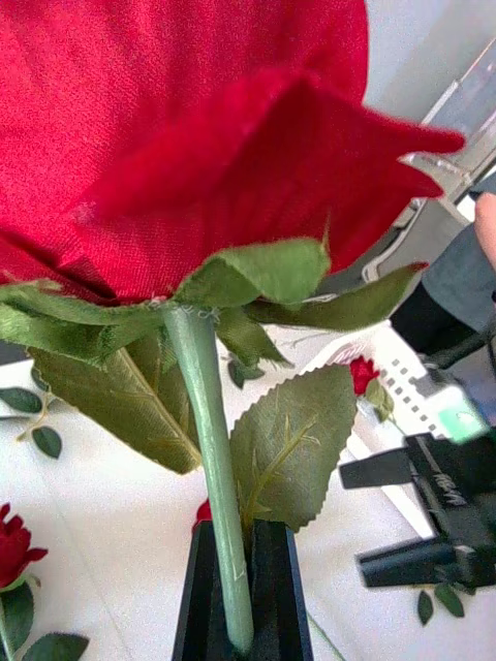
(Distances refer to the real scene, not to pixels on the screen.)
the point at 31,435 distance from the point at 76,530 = 12 centimeters
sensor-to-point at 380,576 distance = 26 centimeters
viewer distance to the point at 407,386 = 88 centimeters
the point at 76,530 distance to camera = 43 centimeters
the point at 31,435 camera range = 47 centimeters
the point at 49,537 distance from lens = 41 centimeters
